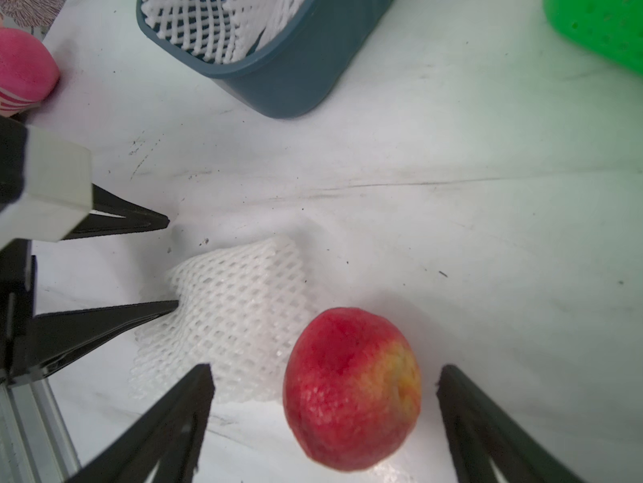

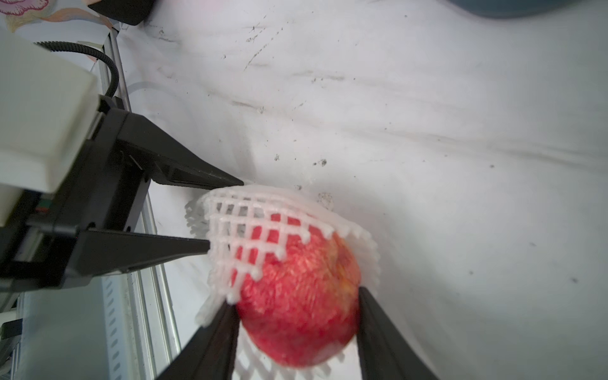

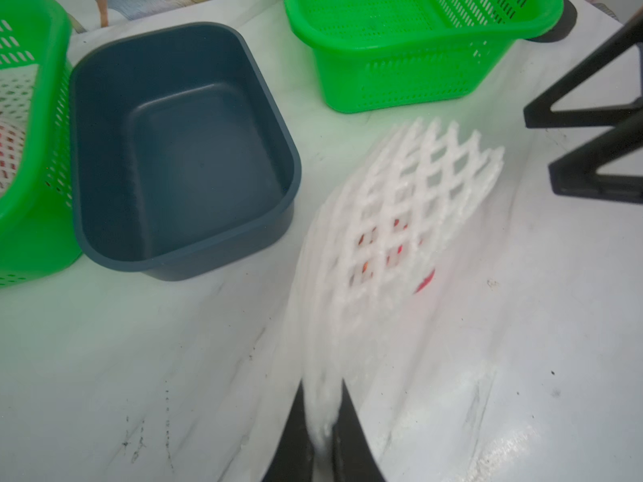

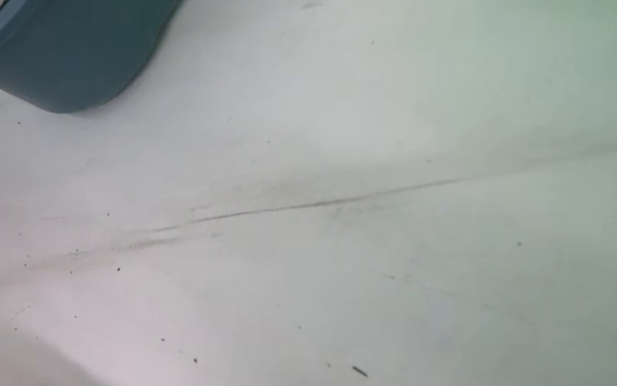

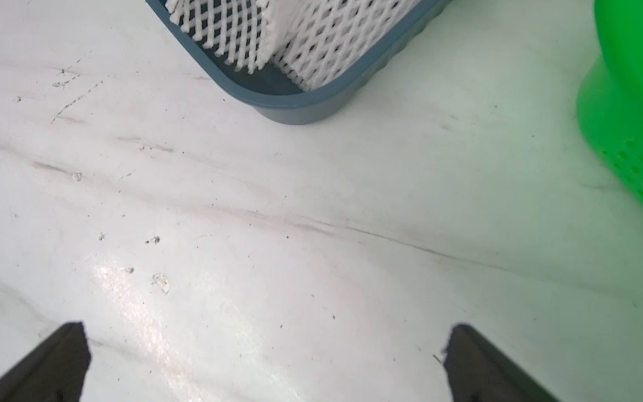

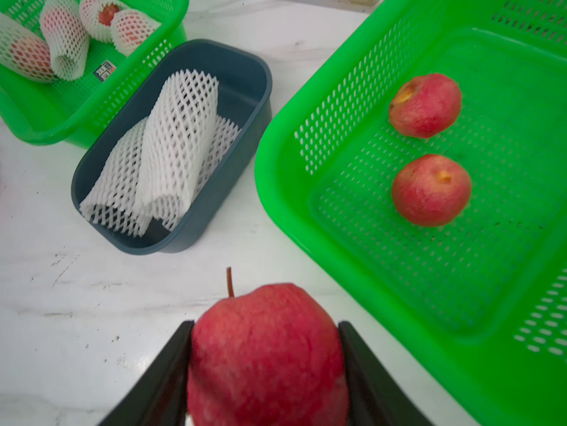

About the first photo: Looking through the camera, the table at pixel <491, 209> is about 141 millimeters away.
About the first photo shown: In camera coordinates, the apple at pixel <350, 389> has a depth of 97 millimeters.
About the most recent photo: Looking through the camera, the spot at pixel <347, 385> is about 74 millimeters away.
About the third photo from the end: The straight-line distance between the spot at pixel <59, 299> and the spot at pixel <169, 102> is 85 millimeters.
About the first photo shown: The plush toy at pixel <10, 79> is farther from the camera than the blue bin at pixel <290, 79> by 165 millimeters.
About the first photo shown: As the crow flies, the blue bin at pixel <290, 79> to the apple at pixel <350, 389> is 154 millimeters.
